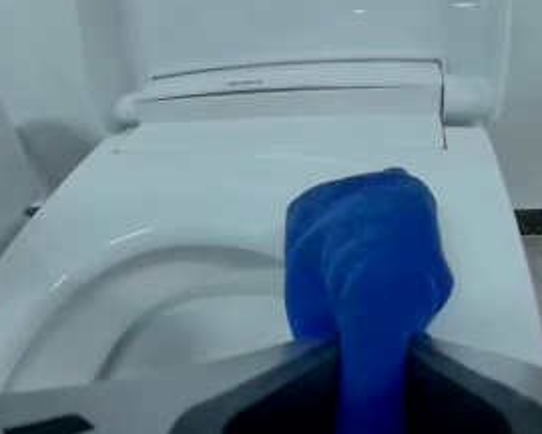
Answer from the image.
lens-to-point (492, 272) distance (cm): 11.0
the blue cloth near (364, 276) distance to camera (cm): 9.9
camera range to the toilet seat near (227, 199) (cm): 21.8
sensor-to-point (466, 67) distance (cm): 18.9
point (286, 57) depth (from camera) (cm): 26.2
proximity winner point (418, 234) vs point (157, 356): point (418, 234)
distance camera to point (334, 47) (cm): 24.1
point (121, 51) z-depth (cm): 31.5
